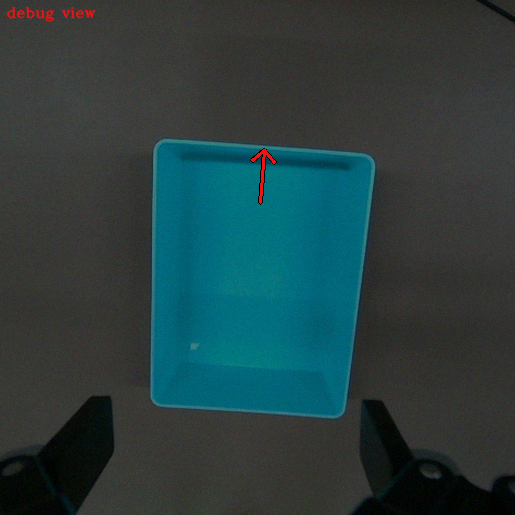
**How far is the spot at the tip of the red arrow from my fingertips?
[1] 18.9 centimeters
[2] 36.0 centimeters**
2

